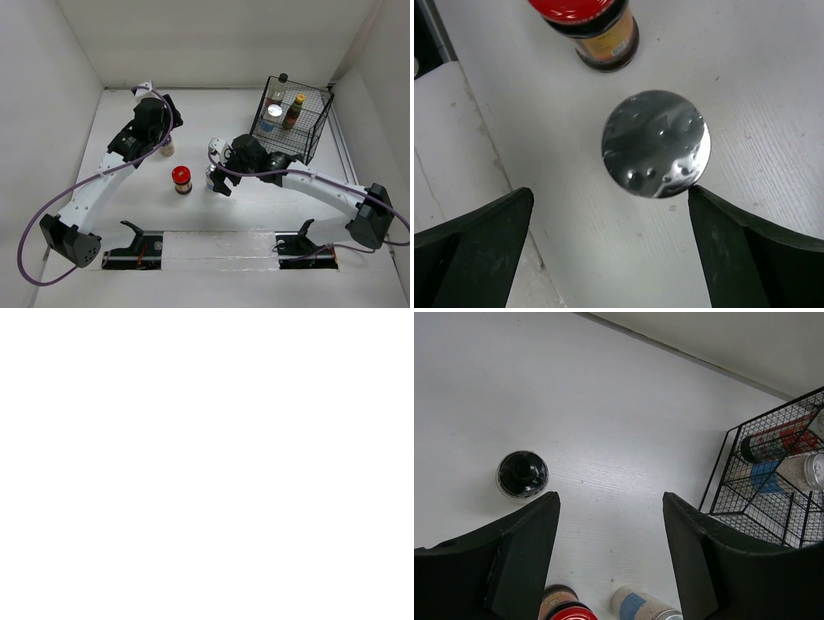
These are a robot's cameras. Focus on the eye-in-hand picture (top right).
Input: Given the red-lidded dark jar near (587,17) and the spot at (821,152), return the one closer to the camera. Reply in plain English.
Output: Looking at the red-lidded dark jar near (587,17) and the spot at (821,152), the camera sits closer to the red-lidded dark jar near (587,17).
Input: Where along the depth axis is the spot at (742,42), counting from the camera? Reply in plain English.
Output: From the viewpoint of this photo, the spot at (742,42) is 27.1 centimetres away.
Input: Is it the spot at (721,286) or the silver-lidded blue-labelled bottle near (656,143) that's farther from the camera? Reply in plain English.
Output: Comparing the spot at (721,286) with the silver-lidded blue-labelled bottle near (656,143), the object at greater depth is the silver-lidded blue-labelled bottle near (656,143).
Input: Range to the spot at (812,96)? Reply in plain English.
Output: From the lens, the spot at (812,96) is about 26.3 centimetres away.
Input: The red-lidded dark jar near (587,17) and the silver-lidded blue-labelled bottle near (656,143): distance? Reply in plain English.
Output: Taking depth into account, the red-lidded dark jar near (587,17) and the silver-lidded blue-labelled bottle near (656,143) are 8.7 centimetres apart.
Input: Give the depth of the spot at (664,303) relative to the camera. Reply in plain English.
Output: The camera is separated from the spot at (664,303) by 29.0 centimetres.
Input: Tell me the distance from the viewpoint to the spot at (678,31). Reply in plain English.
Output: In camera coordinates, the spot at (678,31) has a depth of 28.0 centimetres.
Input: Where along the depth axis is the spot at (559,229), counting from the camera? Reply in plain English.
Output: The distance from the camera to the spot at (559,229) is 30.5 centimetres.
